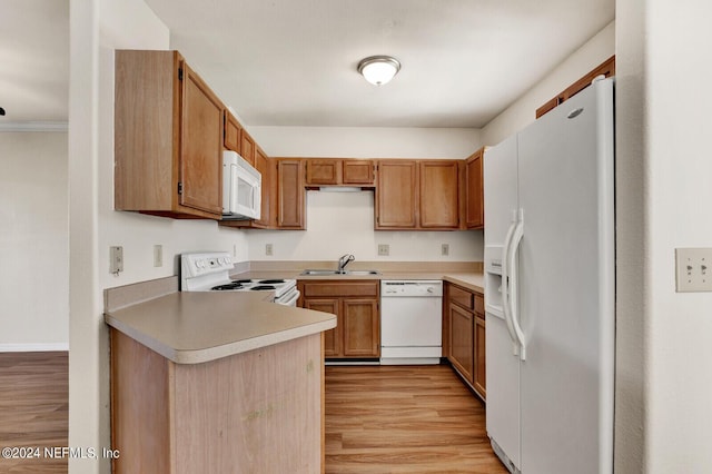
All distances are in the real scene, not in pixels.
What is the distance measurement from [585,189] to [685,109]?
324 millimetres

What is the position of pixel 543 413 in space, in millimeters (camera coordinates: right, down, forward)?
(792, 745, 1401)

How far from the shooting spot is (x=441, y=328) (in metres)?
3.17

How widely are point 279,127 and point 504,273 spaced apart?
3.05 meters

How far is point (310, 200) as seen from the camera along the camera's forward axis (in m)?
3.78

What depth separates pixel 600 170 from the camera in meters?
1.08

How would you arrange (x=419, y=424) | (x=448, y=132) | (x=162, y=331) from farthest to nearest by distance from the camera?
(x=448, y=132), (x=419, y=424), (x=162, y=331)

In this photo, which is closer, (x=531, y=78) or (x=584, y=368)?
(x=584, y=368)

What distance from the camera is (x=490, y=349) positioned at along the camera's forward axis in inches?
76.4

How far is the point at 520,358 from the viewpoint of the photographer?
157 centimetres

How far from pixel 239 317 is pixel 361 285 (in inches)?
76.8

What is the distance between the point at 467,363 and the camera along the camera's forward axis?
2.63 metres

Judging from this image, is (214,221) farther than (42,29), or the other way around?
(214,221)

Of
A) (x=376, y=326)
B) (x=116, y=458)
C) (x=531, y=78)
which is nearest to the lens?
(x=116, y=458)

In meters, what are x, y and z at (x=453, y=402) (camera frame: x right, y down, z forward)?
(0.72, 1.22, 2.45)

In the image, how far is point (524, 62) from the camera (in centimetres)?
240

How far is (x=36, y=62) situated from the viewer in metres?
2.38

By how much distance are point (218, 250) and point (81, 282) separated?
5.08 feet

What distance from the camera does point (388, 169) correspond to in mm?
3535

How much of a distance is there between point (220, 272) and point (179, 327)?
1536 millimetres

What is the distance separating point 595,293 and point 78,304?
6.30ft

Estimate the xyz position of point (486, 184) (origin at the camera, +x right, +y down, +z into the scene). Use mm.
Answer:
(779, -315, 1978)
